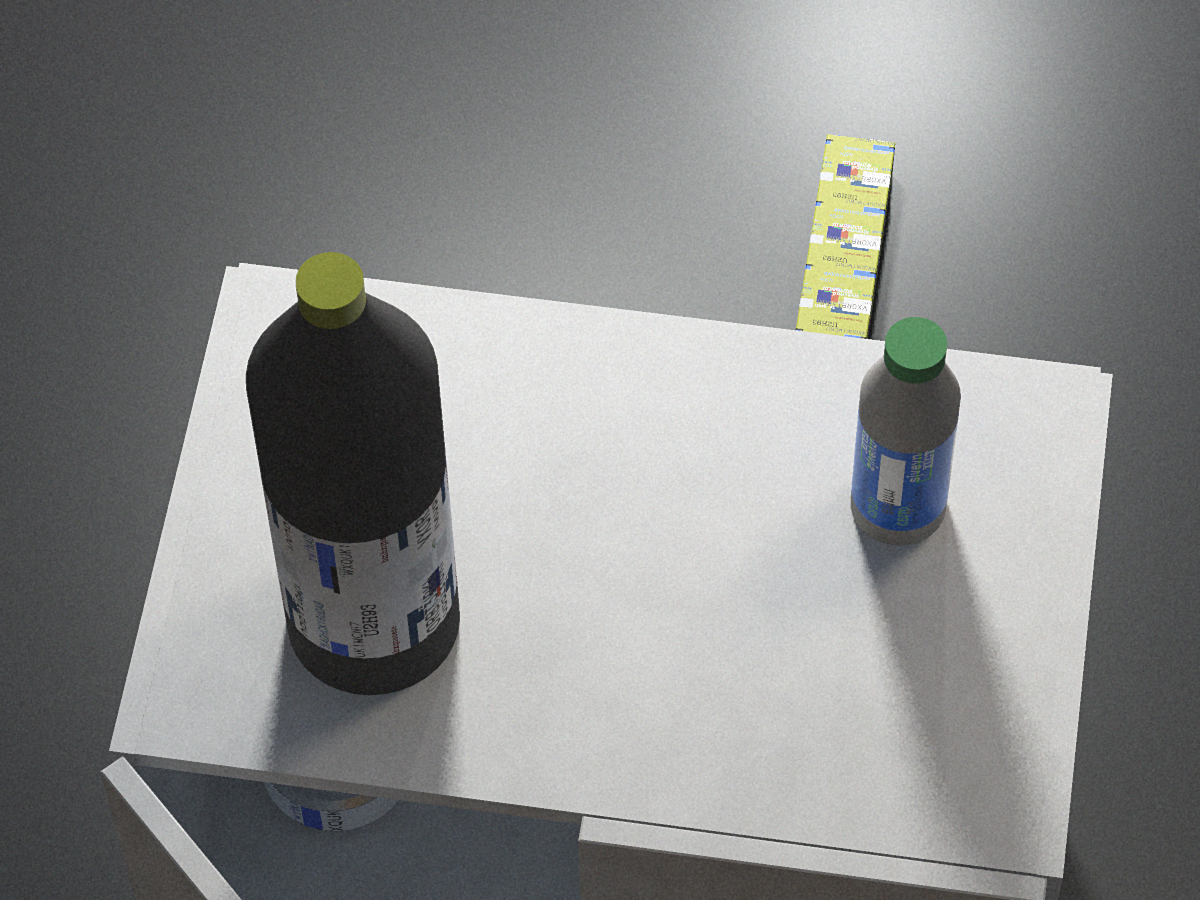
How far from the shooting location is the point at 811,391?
6.582 ft

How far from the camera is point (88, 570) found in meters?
2.498

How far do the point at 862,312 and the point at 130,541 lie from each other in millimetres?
508

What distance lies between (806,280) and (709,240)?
0.312 ft

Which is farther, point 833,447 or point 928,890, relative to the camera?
point 833,447

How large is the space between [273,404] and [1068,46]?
1.131 meters

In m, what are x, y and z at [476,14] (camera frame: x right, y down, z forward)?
(-0.088, -0.311, 2.728)

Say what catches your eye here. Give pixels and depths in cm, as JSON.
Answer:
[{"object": "bottle", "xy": [905, 436], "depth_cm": 186.6}]

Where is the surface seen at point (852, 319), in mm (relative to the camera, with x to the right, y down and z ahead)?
(168, -87, 2545)

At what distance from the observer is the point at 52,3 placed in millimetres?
2737

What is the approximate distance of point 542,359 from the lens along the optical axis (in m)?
2.018

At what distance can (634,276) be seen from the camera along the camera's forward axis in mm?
2611

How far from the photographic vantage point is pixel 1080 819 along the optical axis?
2.398 m

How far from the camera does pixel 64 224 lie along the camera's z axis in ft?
8.657

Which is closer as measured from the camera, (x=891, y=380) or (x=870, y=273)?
(x=891, y=380)

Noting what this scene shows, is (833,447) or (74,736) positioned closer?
(833,447)

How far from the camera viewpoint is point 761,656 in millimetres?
1926

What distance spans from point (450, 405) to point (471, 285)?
611 millimetres
